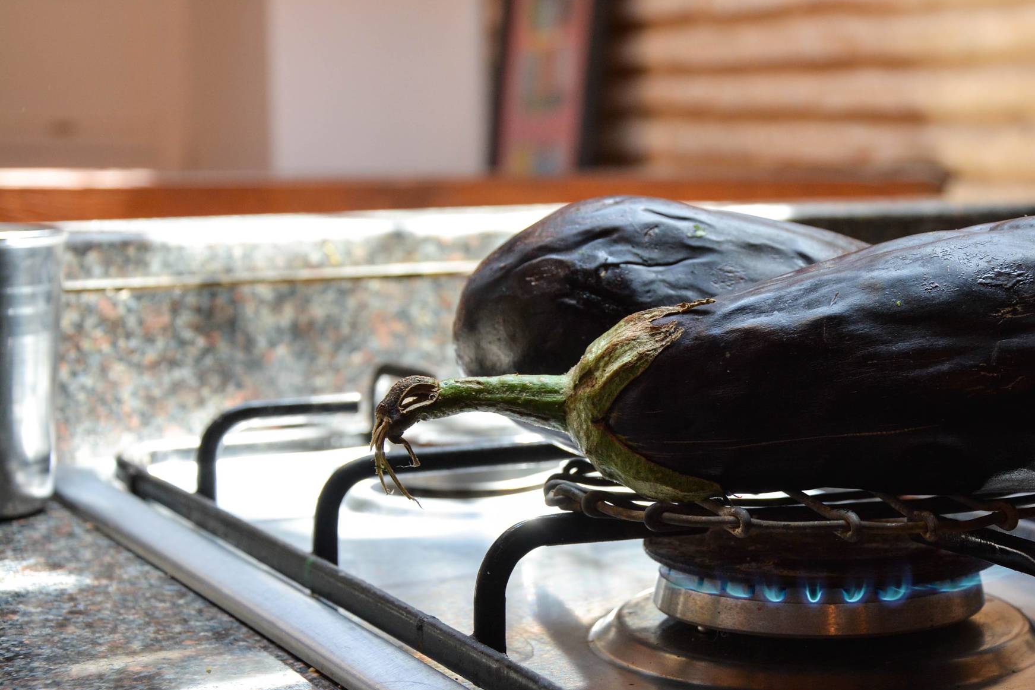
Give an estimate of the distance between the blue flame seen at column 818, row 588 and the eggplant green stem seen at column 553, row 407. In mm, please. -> about 94mm
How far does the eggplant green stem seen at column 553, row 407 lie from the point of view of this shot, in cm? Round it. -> about 60cm
